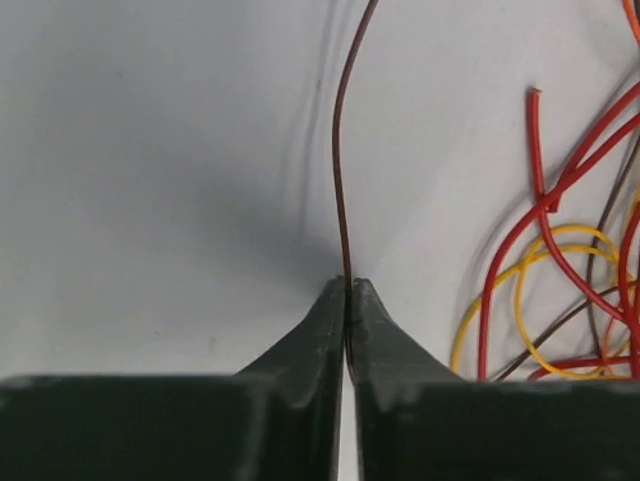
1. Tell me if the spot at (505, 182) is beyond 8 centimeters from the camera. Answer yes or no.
yes
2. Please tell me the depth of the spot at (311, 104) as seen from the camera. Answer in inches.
About 5.2 inches.
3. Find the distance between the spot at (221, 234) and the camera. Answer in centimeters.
I'd estimate 13.7 centimeters.
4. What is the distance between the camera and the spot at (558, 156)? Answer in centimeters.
Around 16.3 centimeters.
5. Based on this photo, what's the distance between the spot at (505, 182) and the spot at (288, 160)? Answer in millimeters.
Straight line: 74 millimeters.
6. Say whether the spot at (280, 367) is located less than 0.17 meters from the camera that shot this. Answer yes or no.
yes
